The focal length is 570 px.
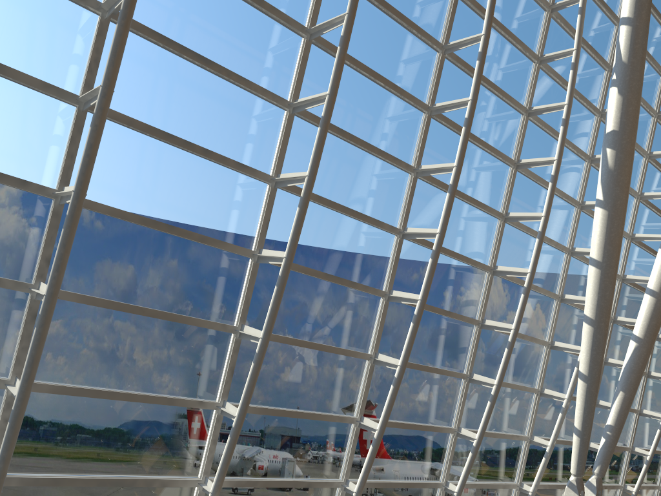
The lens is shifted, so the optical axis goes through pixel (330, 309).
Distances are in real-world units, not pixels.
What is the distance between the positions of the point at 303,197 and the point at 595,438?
11.8 metres

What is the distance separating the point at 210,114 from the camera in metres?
7.62

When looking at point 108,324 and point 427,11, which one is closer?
point 108,324

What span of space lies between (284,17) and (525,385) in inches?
361

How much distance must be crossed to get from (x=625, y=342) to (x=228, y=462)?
40.9ft

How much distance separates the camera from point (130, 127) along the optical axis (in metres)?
7.00

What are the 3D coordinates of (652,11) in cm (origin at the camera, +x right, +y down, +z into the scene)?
(818, -757, 1445)

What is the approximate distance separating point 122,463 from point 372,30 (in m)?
7.49

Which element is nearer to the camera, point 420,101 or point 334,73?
point 334,73

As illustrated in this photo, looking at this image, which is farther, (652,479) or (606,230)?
(652,479)

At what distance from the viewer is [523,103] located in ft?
38.4

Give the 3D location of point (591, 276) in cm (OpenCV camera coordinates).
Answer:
(514, -66, 1121)

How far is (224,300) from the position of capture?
8072 mm

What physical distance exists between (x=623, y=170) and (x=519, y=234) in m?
2.29

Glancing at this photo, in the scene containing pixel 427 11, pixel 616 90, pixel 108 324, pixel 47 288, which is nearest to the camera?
pixel 47 288

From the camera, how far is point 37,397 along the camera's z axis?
22.1 feet

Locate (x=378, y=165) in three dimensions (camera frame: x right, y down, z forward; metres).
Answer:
(0.80, -2.41, 9.52)

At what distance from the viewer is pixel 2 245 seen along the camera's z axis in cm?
633

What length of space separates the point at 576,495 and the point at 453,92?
8.31m

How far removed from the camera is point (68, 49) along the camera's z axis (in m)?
6.50

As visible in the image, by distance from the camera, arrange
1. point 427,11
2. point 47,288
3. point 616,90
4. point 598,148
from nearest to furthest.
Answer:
point 47,288 < point 427,11 < point 616,90 < point 598,148

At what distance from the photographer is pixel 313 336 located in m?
9.10

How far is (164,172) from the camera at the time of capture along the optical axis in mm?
7331
